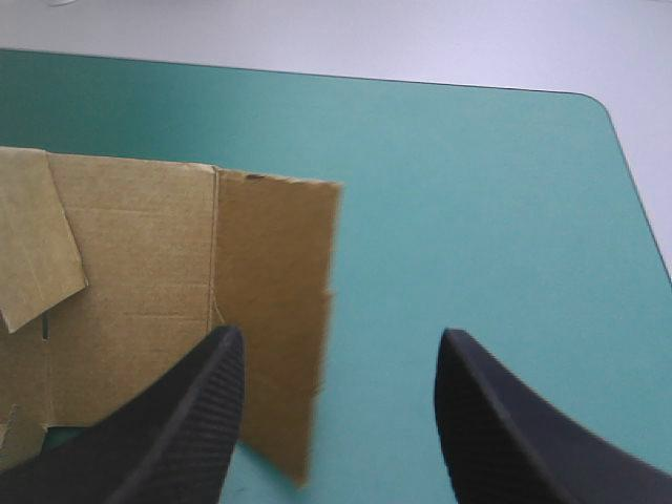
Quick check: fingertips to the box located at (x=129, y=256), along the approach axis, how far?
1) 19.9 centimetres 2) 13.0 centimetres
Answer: 1
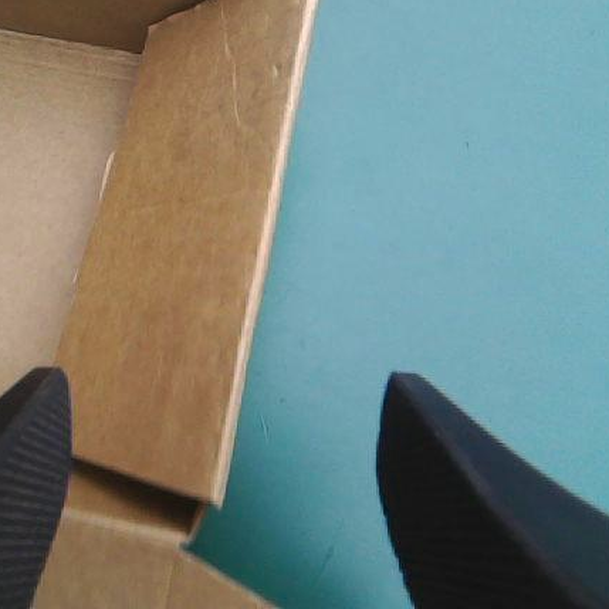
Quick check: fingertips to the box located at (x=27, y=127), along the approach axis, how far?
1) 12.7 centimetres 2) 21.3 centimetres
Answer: 2
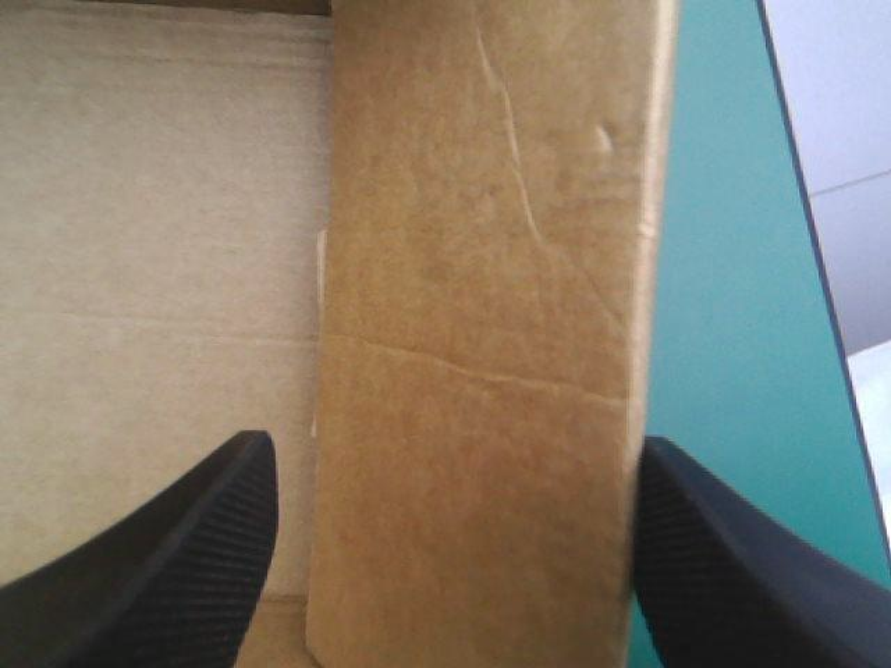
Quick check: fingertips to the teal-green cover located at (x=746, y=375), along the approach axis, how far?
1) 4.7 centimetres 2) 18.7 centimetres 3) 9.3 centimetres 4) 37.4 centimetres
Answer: 3
